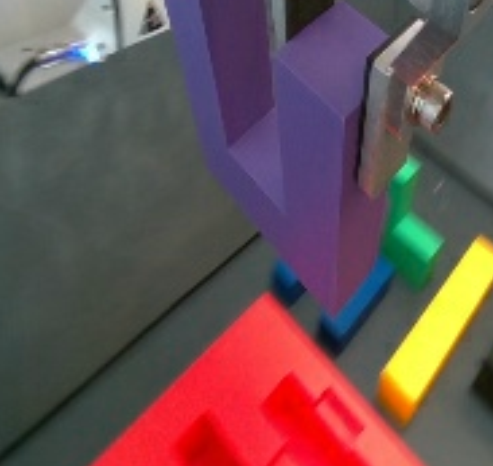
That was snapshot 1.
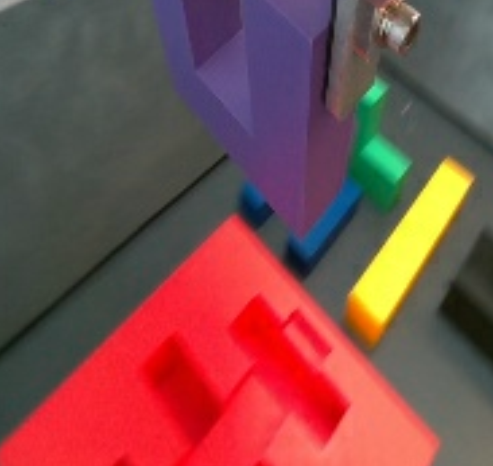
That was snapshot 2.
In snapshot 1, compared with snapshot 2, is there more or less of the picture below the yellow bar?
less
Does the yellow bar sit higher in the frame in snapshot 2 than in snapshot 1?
yes
